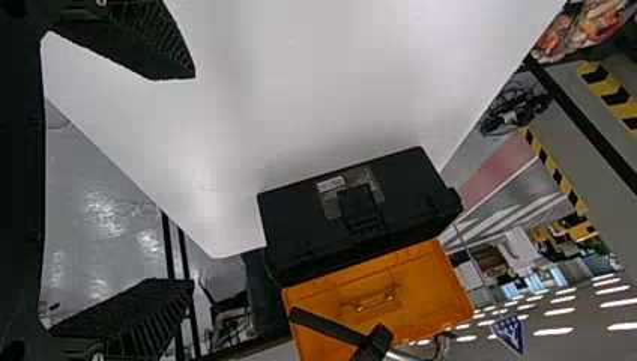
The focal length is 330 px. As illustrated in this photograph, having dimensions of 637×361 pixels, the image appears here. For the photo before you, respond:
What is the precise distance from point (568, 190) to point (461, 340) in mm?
5142

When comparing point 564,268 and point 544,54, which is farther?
point 564,268

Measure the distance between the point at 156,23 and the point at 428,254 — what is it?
2.319ft

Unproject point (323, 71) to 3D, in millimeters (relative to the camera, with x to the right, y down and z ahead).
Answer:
(6, -126, 381)

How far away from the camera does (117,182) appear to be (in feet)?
5.83

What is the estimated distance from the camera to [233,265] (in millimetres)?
3557

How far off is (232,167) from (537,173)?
179.66 inches

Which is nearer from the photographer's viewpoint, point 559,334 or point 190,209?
point 190,209

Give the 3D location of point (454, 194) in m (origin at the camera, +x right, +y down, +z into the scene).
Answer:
(0.236, 0.027, 0.565)

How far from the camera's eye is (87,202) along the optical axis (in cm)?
183.0

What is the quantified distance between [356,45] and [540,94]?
2.42 meters

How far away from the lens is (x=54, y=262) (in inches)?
90.22

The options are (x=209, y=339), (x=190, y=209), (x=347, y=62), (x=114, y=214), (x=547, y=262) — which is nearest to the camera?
(x=347, y=62)

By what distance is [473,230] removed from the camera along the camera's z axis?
19.380 feet

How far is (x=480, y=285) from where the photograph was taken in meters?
6.57

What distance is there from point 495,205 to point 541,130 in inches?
103.88

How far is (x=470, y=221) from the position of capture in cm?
520.0

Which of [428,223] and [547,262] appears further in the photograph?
[547,262]

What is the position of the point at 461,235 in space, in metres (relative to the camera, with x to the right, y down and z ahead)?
(2.573, 1.013, 5.835)

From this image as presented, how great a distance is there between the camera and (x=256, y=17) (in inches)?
11.63

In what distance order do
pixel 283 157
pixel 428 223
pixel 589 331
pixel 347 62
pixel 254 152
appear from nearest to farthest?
pixel 347 62 → pixel 254 152 → pixel 283 157 → pixel 428 223 → pixel 589 331

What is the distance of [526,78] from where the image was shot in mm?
2059

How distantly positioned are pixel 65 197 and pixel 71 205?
0.289ft
